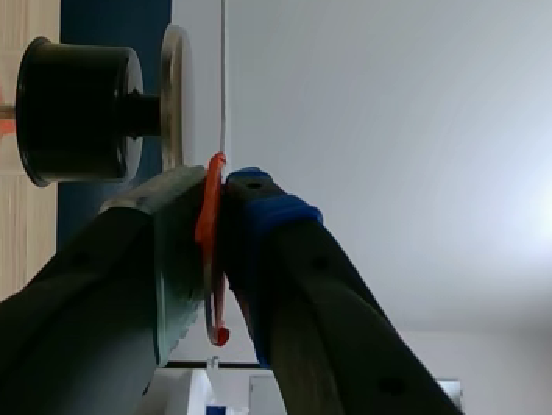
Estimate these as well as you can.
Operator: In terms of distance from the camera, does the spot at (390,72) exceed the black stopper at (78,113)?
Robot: Yep
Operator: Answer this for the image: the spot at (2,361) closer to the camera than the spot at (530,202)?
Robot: Yep
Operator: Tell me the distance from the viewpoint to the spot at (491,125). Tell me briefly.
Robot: About 138 centimeters from the camera.
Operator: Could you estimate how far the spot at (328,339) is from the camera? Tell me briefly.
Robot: 8 centimeters, roughly.
